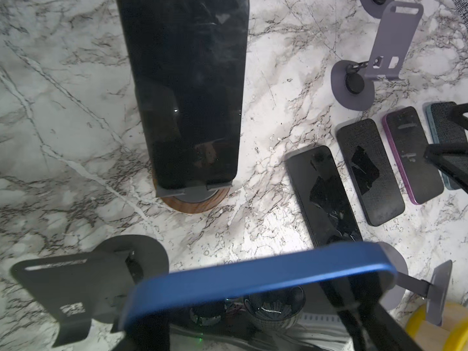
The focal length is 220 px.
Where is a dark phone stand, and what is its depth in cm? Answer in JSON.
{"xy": [73, 284], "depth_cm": 12.7}
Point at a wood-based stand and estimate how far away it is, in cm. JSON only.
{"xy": [195, 204], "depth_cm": 25.0}
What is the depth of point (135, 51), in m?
0.124
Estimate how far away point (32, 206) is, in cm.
21.4
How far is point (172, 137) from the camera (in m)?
0.164
